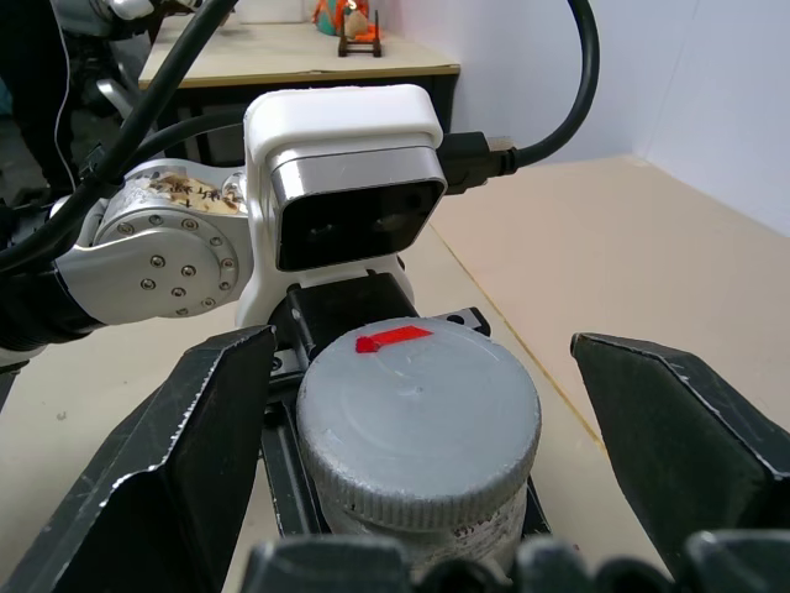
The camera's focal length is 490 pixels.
A grasp on the grey lid requires a jaw opening of about 4.7 centimetres.
